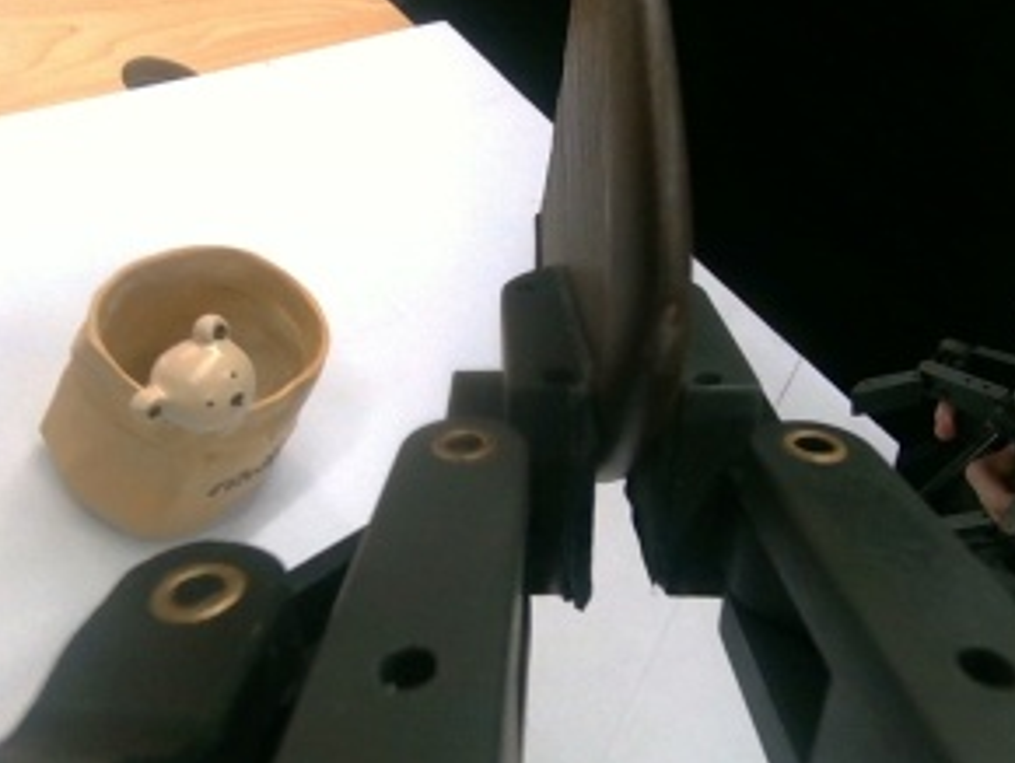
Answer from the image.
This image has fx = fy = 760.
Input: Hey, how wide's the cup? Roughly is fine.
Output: 7 centimeters
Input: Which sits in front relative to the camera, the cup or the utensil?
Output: The utensil
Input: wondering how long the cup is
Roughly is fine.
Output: 10 centimeters
